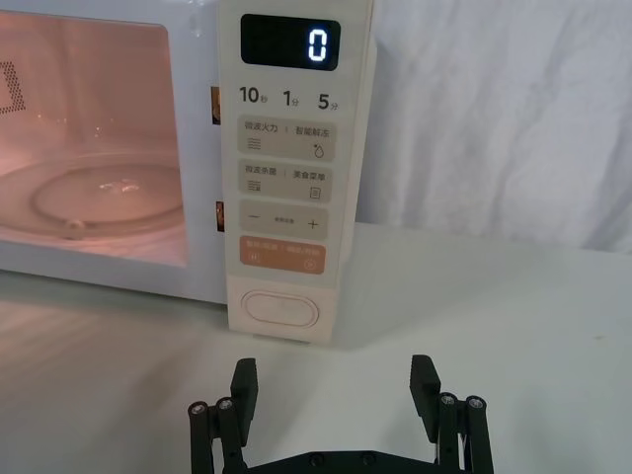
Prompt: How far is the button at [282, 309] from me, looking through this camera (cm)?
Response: 28.3

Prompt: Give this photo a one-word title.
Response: Microwave

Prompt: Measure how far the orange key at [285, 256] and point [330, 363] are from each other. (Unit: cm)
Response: 9.5

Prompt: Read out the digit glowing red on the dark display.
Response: The display shows a 0, but it glows white rather than red.

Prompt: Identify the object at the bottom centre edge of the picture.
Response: It is a black gripper with two fingers.

